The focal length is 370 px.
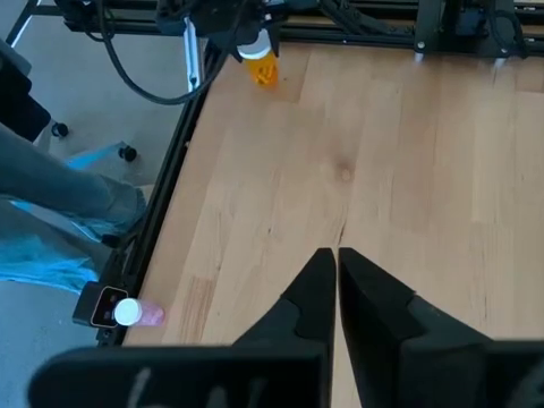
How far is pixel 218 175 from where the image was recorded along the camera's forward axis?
1.667 ft

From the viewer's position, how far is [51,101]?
1.84 m

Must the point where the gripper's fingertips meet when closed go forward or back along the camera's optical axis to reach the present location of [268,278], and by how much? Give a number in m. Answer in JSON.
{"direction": "forward", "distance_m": 0.331}

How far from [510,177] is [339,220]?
0.21 metres

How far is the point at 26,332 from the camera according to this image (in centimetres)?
144.0

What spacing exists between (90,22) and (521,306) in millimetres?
754

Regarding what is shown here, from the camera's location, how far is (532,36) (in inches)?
17.84

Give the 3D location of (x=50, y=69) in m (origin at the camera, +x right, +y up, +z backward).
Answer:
(-1.115, 0.679, -1.935)

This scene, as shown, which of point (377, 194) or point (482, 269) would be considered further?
point (377, 194)

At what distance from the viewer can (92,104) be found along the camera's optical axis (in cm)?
177.3

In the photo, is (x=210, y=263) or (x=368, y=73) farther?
(x=368, y=73)

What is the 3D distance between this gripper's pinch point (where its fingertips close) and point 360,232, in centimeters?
33.6

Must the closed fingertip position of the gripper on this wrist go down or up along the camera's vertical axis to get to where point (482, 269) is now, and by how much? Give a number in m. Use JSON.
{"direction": "down", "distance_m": 0.054}

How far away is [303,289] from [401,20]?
572 millimetres

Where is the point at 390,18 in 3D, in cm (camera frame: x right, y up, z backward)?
(17.9, 28.0, -53.5)

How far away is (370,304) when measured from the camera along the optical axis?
0.07 meters

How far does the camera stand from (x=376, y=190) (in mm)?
446

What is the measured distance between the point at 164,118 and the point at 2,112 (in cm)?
67.1

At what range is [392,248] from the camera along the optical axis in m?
0.42

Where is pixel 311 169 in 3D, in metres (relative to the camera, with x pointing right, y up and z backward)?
(0.052, 0.045, -0.478)

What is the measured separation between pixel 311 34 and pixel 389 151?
22.4 centimetres

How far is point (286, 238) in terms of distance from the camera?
1.481ft

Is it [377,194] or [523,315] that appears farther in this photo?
[377,194]

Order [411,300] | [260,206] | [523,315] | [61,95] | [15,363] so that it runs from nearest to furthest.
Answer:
[411,300]
[523,315]
[260,206]
[15,363]
[61,95]

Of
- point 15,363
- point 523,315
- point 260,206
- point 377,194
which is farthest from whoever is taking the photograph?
point 15,363

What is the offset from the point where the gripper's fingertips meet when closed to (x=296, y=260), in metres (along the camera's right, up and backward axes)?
(0.010, -0.049, -0.331)

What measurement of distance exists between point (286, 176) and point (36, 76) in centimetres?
197.7
